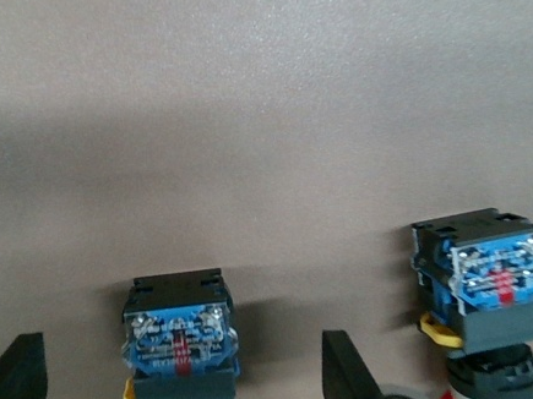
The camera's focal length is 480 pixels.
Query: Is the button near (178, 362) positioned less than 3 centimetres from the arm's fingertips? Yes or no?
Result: yes
